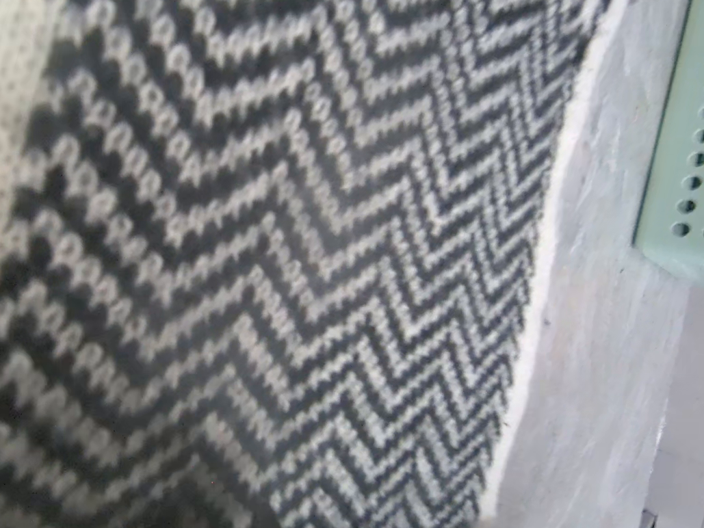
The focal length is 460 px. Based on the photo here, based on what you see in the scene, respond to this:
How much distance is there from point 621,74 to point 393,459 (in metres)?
0.237

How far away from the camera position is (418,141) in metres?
0.142

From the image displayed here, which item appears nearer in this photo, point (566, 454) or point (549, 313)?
point (549, 313)

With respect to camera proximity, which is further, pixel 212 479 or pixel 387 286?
pixel 387 286

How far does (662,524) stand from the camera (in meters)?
0.699

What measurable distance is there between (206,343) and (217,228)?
0.077ft

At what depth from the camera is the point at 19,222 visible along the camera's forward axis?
6.1cm

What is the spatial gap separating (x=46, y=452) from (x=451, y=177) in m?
0.135

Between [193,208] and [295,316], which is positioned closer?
[193,208]

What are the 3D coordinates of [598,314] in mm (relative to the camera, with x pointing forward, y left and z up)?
(341, -146, -29)

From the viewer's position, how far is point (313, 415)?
0.125 meters

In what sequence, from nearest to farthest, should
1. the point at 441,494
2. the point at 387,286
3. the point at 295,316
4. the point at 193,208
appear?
the point at 193,208
the point at 295,316
the point at 387,286
the point at 441,494

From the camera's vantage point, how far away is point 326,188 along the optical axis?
11.5 cm

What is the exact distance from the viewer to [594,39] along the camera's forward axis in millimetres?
235

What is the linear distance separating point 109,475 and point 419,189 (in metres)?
0.110

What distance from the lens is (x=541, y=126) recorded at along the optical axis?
0.209 meters

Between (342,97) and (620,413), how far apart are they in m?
0.416

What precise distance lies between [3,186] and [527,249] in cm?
20.3

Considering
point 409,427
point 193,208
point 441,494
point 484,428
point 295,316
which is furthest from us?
point 484,428

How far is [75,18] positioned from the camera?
62mm

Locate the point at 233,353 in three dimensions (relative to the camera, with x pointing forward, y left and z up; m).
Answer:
(0.101, 0.027, -0.019)

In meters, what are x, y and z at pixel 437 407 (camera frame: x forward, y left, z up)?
(0.180, -0.028, -0.048)

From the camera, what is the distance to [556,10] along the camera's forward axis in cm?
20.0
